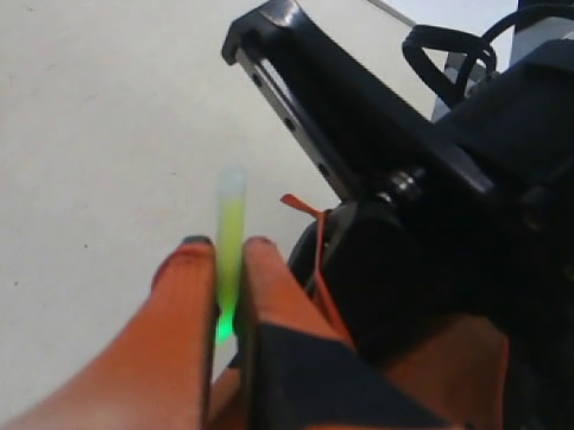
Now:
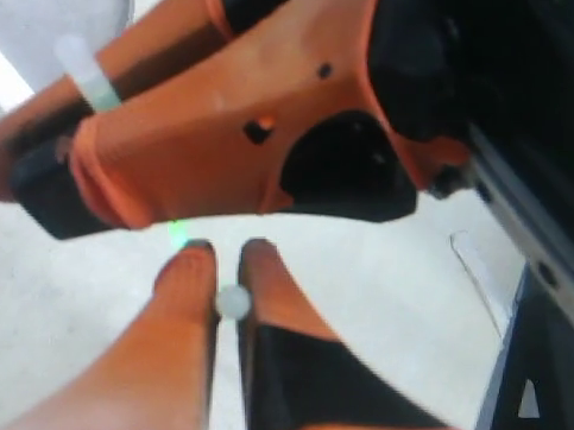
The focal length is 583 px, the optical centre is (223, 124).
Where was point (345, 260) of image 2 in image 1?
hidden
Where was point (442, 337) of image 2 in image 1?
hidden
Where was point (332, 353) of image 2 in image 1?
on the gripper
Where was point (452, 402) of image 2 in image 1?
out of view
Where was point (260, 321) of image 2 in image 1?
on the gripper
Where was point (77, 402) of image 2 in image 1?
on the gripper
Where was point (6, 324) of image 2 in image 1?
out of view
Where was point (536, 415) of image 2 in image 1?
out of view
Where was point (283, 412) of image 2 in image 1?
on the gripper
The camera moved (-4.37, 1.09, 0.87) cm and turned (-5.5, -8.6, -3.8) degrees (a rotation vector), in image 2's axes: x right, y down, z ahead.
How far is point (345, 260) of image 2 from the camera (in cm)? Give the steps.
Same point in image 1: hidden, so can't triangulate
Estimated depth ≈ 39.7 cm
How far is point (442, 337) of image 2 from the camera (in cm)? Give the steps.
Same point in image 1: hidden, so can't triangulate
Estimated depth ≈ 38.7 cm
